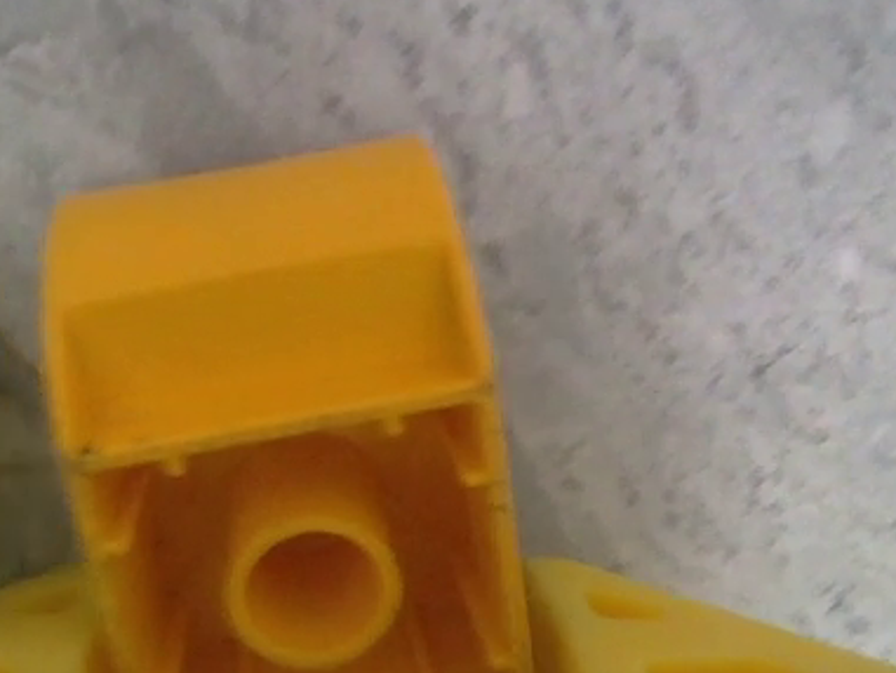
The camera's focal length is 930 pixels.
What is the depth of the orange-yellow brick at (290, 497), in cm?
6.5
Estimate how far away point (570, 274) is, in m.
0.089
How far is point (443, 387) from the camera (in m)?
0.062
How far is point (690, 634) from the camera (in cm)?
7.2
